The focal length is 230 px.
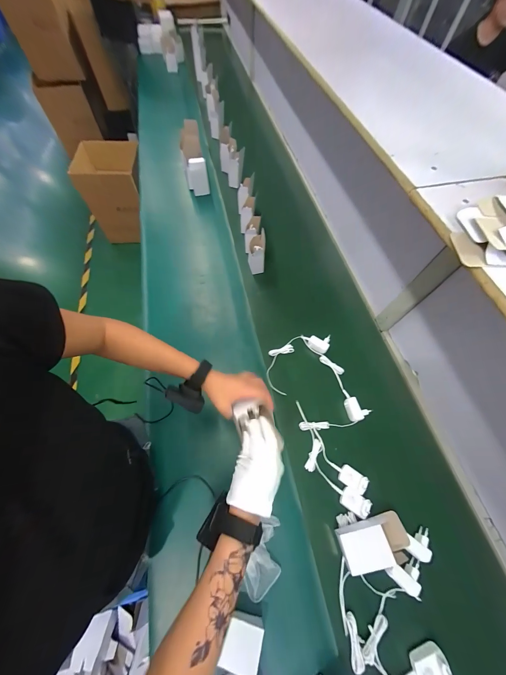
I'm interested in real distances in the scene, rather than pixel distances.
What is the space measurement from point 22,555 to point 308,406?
707 millimetres

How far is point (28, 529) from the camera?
1.307 feet

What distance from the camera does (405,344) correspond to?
732 mm

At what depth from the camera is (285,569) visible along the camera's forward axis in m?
0.555

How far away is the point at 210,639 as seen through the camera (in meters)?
0.255

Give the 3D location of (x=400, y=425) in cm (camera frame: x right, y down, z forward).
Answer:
(42.9, 25.5, 68.2)

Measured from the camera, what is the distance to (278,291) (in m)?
1.110

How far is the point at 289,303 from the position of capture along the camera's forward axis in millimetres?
1123

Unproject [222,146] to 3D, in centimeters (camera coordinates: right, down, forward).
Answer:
(-14.1, -87.4, 107.3)

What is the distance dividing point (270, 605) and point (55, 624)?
41.3 cm

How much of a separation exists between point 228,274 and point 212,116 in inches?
42.56

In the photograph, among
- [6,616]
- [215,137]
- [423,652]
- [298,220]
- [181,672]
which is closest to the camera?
[181,672]

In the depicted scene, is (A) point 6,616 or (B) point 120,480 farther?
(B) point 120,480

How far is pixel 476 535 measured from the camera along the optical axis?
51.4cm

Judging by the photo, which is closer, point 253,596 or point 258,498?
point 258,498

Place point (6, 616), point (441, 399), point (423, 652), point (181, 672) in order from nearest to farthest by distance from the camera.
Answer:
point (181, 672) → point (6, 616) → point (423, 652) → point (441, 399)

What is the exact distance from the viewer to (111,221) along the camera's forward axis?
1.749m

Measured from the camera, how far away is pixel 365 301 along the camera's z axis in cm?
83.2

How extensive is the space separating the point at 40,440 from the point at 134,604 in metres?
0.669

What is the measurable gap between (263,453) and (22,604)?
40.9 centimetres

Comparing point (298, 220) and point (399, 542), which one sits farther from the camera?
point (298, 220)

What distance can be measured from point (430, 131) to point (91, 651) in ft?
8.178

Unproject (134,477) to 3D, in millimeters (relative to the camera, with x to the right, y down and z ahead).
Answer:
(-249, 294, 493)
